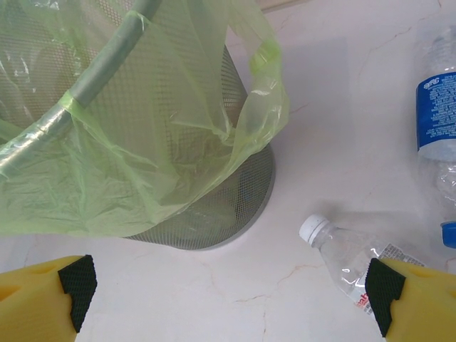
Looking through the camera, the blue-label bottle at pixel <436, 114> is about 273 mm away.
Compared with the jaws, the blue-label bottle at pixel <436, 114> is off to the right.
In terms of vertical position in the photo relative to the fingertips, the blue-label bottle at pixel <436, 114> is further up.
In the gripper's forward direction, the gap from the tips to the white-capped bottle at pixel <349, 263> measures 114 mm.
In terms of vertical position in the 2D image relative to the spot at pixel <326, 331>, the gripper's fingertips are further up.
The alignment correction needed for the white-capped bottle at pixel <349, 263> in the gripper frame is 106 mm right and 111 mm down.
